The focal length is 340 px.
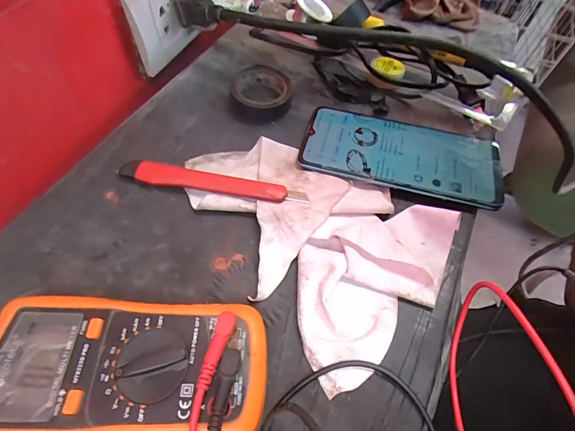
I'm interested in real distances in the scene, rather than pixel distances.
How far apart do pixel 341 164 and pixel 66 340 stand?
212 mm

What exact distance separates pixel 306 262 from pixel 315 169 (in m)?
0.083

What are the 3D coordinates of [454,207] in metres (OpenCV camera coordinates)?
(0.131, -0.006, 0.267)

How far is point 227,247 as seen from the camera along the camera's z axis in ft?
0.795

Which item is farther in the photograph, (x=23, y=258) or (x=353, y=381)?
(x=23, y=258)

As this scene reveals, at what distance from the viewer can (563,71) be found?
773mm

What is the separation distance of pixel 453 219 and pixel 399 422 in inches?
5.46

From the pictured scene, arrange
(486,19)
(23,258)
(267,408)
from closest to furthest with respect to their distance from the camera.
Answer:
(267,408) < (23,258) < (486,19)

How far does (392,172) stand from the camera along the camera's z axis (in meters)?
0.273

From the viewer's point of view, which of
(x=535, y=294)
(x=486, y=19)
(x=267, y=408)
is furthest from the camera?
(x=535, y=294)

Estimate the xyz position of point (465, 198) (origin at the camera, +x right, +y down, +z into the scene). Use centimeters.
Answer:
(13.6, -1.3, 26.1)

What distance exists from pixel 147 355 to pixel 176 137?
0.178 meters

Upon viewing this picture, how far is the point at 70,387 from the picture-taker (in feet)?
0.542

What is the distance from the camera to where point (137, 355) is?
6.89 inches

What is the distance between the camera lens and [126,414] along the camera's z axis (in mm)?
161

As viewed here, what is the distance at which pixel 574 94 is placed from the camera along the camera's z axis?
2.509 ft

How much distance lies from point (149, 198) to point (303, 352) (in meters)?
0.158

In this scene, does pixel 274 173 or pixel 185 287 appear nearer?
pixel 185 287

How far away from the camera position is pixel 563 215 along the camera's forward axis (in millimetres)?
787

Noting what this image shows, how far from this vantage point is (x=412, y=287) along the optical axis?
0.744 feet

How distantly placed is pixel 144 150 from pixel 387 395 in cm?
24.6

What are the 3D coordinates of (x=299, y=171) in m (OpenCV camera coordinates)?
(0.009, -0.035, 0.276)

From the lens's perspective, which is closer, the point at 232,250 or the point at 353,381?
the point at 353,381
